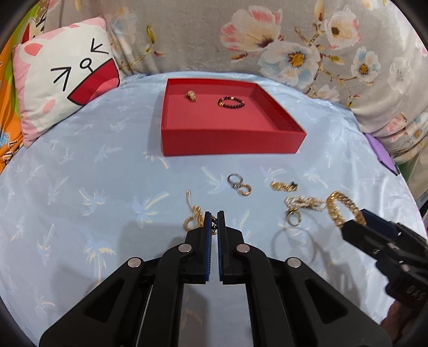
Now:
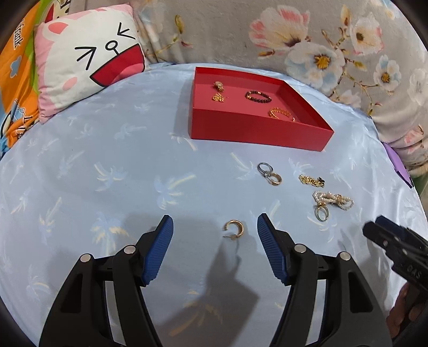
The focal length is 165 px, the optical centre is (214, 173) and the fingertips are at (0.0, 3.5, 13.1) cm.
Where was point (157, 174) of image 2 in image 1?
[134, 195]
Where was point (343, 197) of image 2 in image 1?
[317, 199]
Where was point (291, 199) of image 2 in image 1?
[262, 207]
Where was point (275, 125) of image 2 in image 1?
[244, 135]
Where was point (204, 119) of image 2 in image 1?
[174, 138]
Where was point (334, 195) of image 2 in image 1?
[307, 199]
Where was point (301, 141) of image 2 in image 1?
[273, 146]
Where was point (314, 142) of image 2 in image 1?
[287, 146]
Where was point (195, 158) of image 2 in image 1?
[168, 175]
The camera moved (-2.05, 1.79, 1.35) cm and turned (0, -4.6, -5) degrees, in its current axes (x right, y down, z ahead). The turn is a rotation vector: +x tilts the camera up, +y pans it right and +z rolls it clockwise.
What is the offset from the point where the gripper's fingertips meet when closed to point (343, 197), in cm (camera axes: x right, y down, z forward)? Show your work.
Same point in image 1: (317, 199)
Lens distortion: too large to triangulate
Estimated depth ≈ 17.2 cm
Right of the camera ≈ 17.7 cm
Down from the camera ≈ 3.2 cm
From the fingertips = (right, down, depth) − fingertips = (17.7, 3.2, 17.2) − (0.0, 3.5, 13.1) = (17.7, -0.3, 4.1) cm
Is that point where the fingertips would close? no
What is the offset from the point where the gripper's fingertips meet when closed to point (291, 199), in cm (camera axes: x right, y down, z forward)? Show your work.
Same point in image 1: (262, 207)
Lens distortion: too large to triangulate
Estimated depth ≈ 17.9 cm
Right of the camera ≈ 9.2 cm
Down from the camera ≈ 3.1 cm
From the fingertips = (right, down, depth) − fingertips = (9.2, 3.1, 17.9) − (0.0, 3.5, 13.1) = (9.2, -0.4, 4.8) cm
Is that point where the fingertips would close? no
